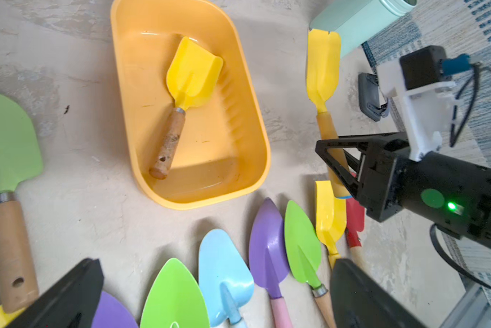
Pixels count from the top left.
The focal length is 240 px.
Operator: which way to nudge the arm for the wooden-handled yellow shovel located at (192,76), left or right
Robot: The answer is left.
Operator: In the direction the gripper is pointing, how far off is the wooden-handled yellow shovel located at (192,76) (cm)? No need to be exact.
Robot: 26 centimeters or so.
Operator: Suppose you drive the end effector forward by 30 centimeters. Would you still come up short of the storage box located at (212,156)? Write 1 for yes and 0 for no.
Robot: 0
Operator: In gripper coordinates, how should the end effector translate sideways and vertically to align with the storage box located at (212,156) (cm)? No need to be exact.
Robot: Move the gripper 1 centimeter to the left and 9 centimeters down.
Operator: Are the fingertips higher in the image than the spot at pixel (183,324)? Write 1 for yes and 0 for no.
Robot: 1.
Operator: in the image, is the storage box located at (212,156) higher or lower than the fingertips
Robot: The storage box located at (212,156) is higher in the image.
